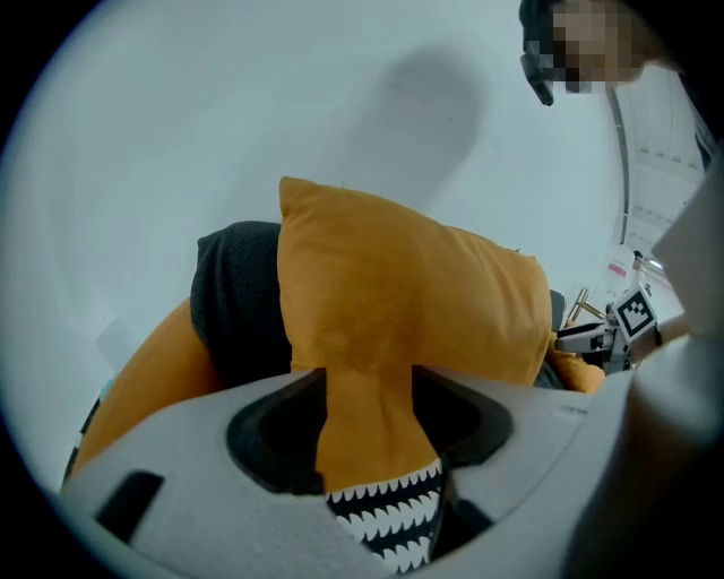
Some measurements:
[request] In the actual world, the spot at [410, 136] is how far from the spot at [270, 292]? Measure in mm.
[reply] Close to 331 millimeters.
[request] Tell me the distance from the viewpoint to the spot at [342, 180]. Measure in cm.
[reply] Its depth is about 24.1 centimeters.
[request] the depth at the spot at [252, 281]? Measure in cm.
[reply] 19.8 centimeters or so.
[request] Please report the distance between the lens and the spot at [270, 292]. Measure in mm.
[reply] Close to 207 millimeters.
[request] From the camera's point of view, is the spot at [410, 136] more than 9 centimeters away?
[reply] yes
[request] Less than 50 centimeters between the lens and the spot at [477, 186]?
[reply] yes
